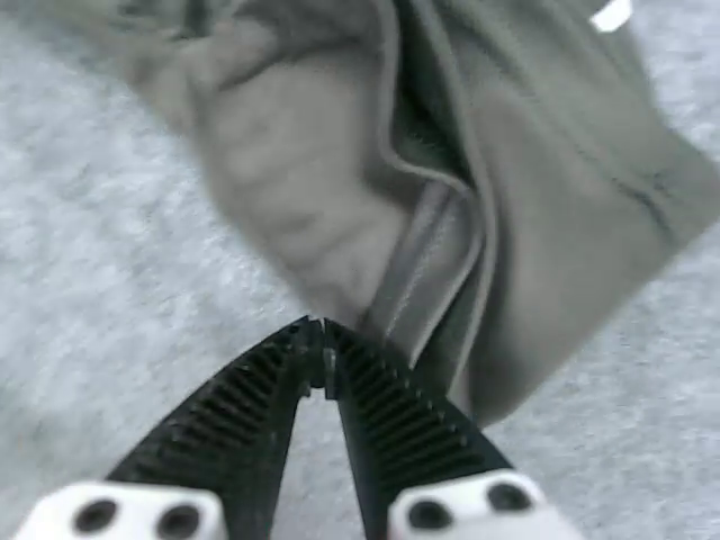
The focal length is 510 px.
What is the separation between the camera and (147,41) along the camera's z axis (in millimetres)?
136

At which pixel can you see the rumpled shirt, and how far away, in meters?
[339,191], 0.150 meters

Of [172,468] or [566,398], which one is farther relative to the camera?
[566,398]

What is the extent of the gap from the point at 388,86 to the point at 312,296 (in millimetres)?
68

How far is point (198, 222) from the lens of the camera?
0.159 m

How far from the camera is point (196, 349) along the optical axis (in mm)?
181

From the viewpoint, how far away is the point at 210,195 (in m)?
0.154

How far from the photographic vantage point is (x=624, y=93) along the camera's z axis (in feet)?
0.450

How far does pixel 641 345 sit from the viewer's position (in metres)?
0.181

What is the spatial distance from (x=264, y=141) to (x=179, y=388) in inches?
3.91

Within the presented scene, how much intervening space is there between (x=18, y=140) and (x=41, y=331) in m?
0.066

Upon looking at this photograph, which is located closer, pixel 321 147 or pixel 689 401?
pixel 321 147

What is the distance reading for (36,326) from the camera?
0.576ft

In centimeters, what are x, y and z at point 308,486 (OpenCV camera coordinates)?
(-1.9, 9.3, 21.3)

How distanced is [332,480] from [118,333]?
10.4 cm

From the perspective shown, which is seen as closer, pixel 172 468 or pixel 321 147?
pixel 172 468

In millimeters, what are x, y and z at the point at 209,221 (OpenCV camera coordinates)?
(-45, -13, 159)

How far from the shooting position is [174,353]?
18.1 centimetres
